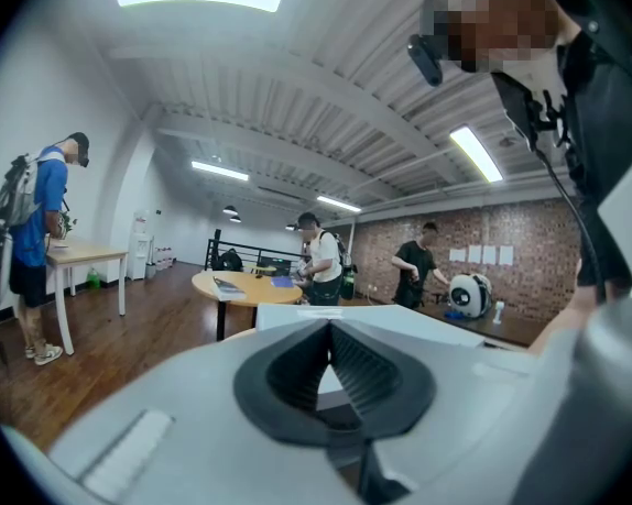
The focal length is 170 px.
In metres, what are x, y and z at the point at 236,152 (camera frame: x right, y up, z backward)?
(-1.752, 2.122, -3.047)

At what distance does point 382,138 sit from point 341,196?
2812mm

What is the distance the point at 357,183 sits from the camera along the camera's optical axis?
3.18 metres

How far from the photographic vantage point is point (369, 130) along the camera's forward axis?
1963mm

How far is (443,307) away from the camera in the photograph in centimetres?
141.9

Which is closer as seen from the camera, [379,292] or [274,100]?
[274,100]

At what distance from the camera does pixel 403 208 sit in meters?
3.81

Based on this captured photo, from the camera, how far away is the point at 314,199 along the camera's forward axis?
481.1cm

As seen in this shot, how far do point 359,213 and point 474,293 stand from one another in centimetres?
470.0

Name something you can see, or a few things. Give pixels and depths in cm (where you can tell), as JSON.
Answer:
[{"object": "brick wall", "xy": [523, 232]}, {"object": "light wooden desk", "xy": [83, 253]}, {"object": "rounded white machine", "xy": [472, 291], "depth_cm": 102.0}, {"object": "blue shirt", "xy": [39, 211]}, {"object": "round wooden table", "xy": [242, 284], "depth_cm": 143.7}]

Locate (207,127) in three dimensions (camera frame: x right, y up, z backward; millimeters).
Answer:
(-1808, 1996, -2023)

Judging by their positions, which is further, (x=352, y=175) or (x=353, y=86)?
(x=352, y=175)

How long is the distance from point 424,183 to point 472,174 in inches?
41.66

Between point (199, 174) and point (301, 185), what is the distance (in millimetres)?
3045

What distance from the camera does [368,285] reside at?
463.9 cm

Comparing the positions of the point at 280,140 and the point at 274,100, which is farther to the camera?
the point at 280,140

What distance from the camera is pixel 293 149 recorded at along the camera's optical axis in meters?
2.62

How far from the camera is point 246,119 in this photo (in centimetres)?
203.6
